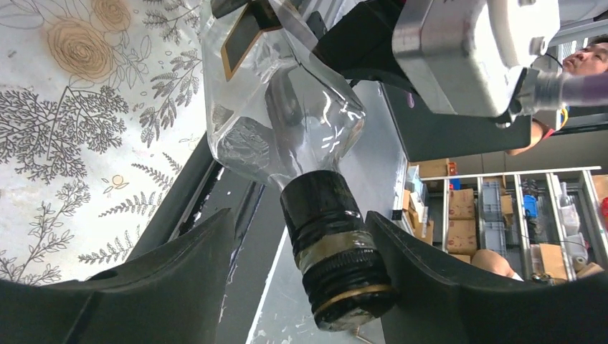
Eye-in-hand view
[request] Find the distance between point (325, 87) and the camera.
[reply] 14.5 cm
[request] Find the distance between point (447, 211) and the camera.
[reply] 392.2 cm
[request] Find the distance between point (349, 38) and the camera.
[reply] 20.4 cm
